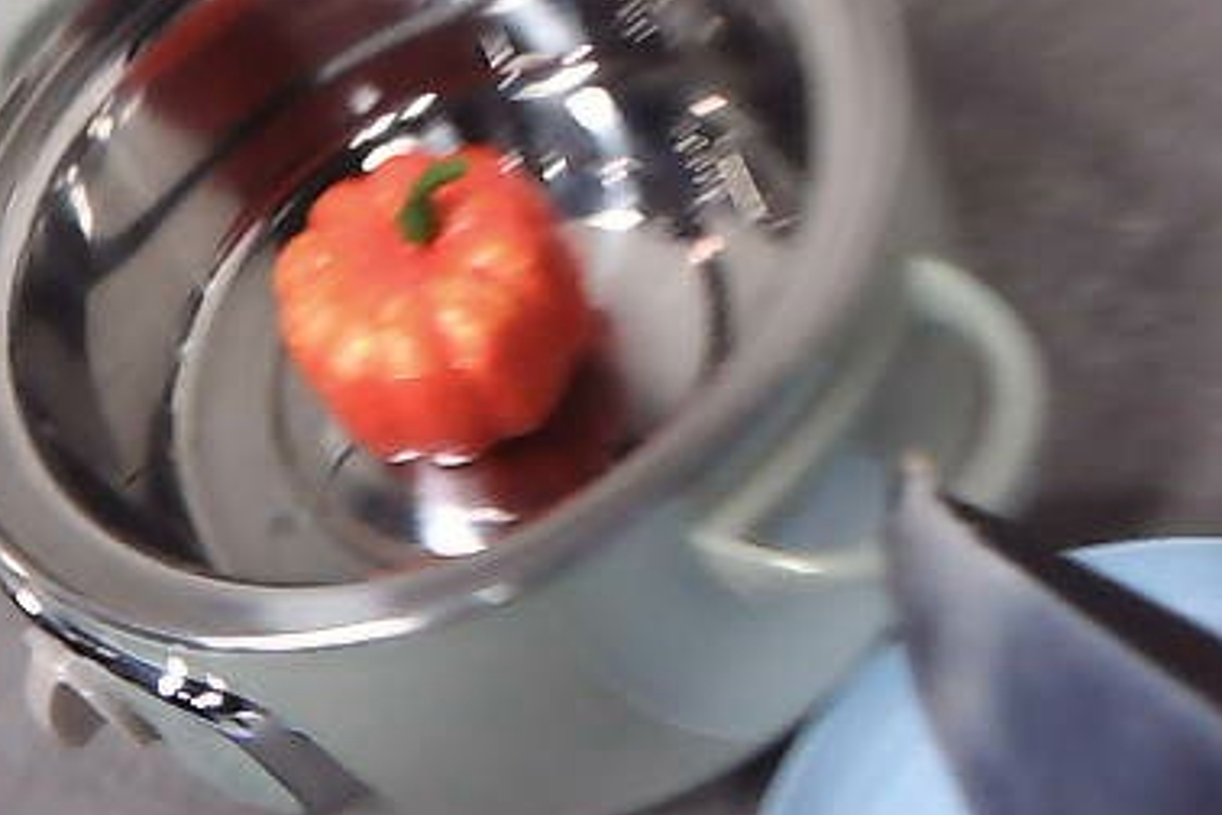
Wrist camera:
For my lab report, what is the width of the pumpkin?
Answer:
The true width of the pumpkin is 2.9 inches.
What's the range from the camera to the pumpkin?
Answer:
The pumpkin has a depth from the camera of 13.7 inches.
